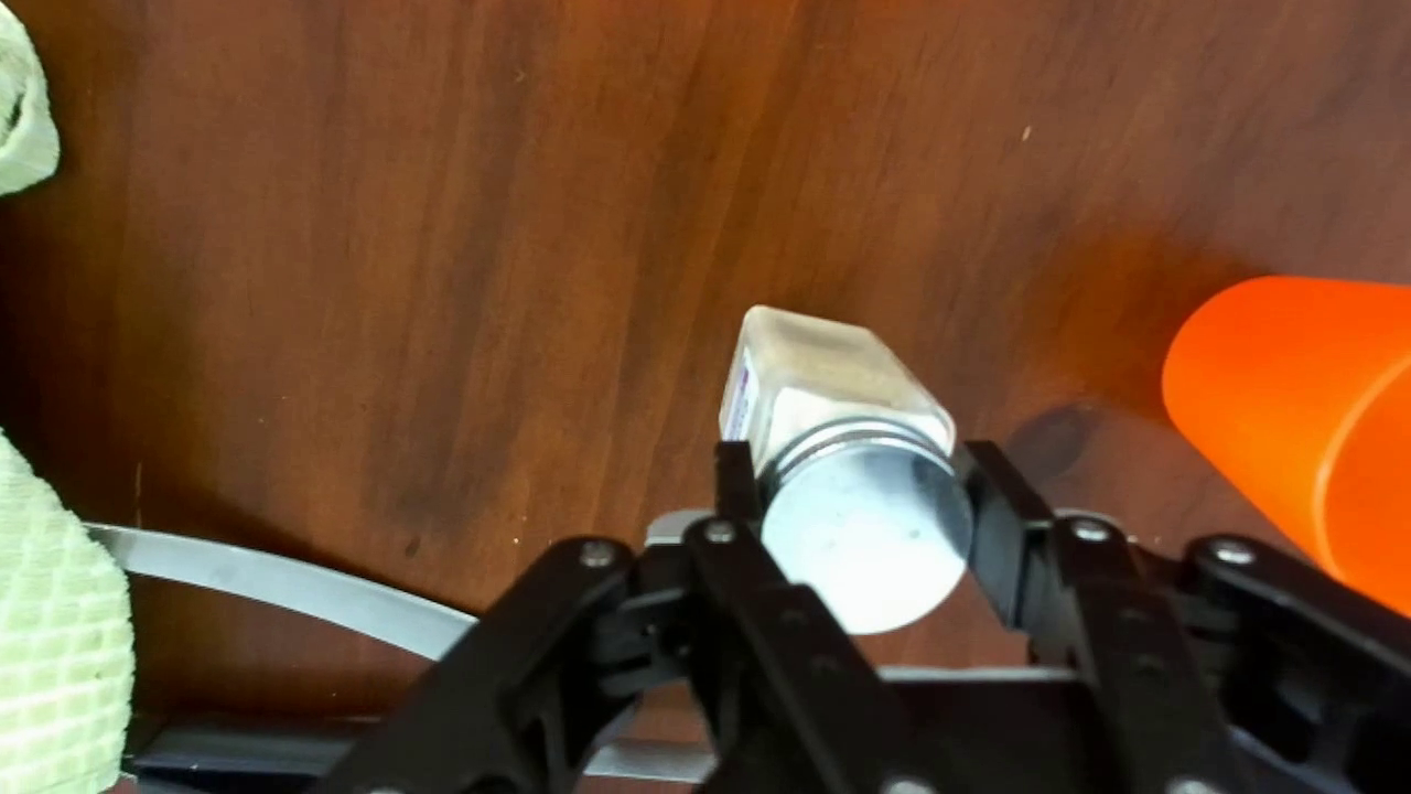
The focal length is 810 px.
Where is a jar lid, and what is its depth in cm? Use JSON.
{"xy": [869, 522], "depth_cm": 15.6}
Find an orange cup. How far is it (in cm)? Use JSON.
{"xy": [1285, 376], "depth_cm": 19.7}
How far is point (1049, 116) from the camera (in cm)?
23.1
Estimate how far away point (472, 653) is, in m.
0.097
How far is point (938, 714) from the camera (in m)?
0.090
